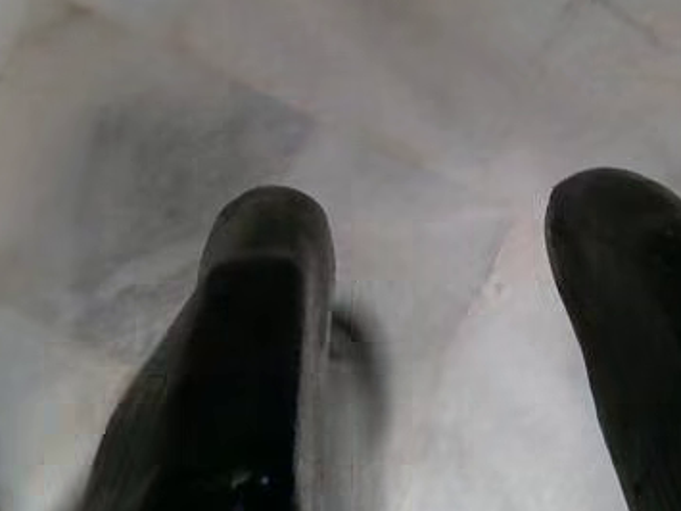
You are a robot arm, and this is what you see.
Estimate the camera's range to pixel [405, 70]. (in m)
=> Roughly 0.632m from the viewpoint.
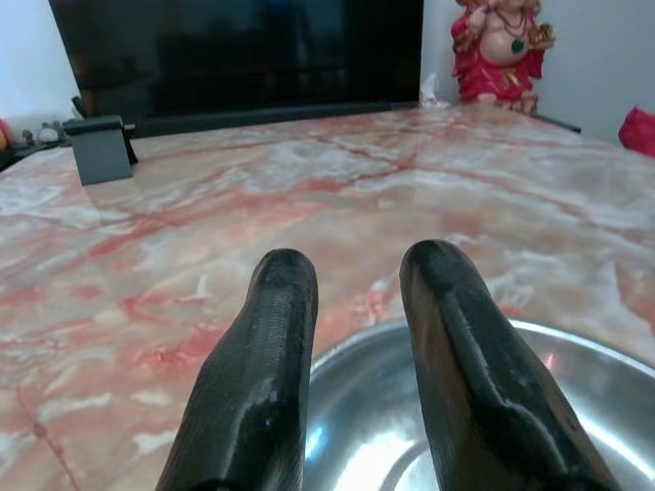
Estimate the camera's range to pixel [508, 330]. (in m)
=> Roughly 0.068m from the viewpoint.
